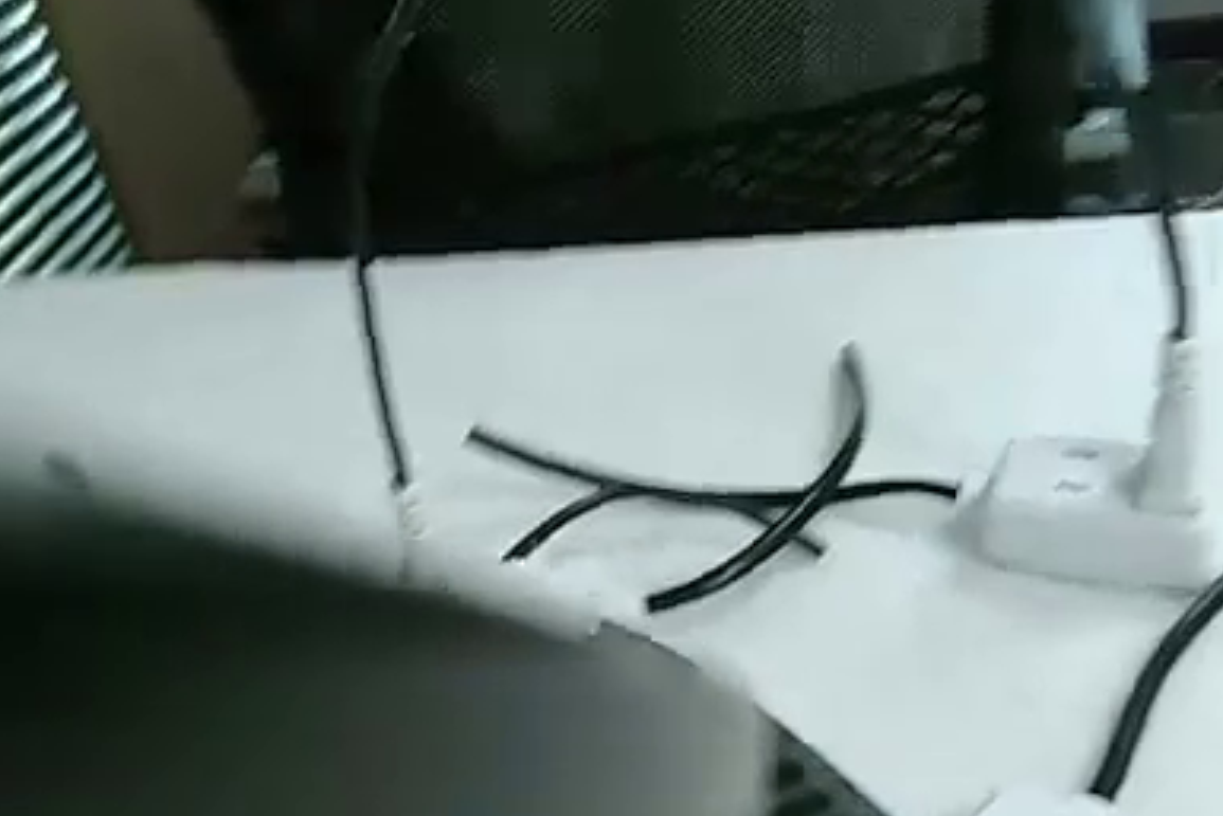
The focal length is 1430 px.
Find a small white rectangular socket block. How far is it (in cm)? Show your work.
Position in the image: (1053, 509)
Edges: (1087, 582), (1100, 440)
Size in pixels = sqrt((1100 - 1087)^2 + (582 - 440)^2) = 143 px
Physical size ≈ 3.3 cm
Depth = focal length * physical size / size in pixels = 1430 * 3.3 / 143 = 33.0 cm
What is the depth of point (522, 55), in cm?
71.3
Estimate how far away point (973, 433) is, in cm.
37.5
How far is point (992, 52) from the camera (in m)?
0.683
